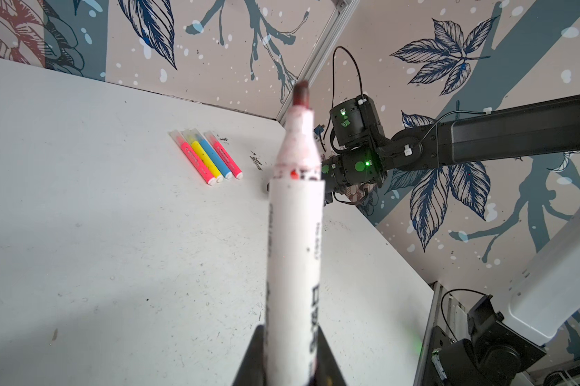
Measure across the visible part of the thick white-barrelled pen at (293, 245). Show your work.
Real size ≈ 1.4 cm
Edge pixels: (268, 245), (320, 247)
Apparent size = √((320 − 268)² + (247 − 245)²) = 52 px
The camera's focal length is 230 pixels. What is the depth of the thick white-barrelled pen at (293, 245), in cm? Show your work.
Distance = focal length × real size ÷ apparent size = 230 × 1.4 ÷ 52 = 6.2 cm
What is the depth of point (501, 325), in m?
0.318
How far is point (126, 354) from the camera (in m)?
0.200
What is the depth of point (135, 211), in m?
0.299
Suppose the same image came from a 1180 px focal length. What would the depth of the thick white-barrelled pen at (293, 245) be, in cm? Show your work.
Distance = focal length × real size ÷ apparent size = 1180 × 1.4 ÷ 52 = 31.8 cm
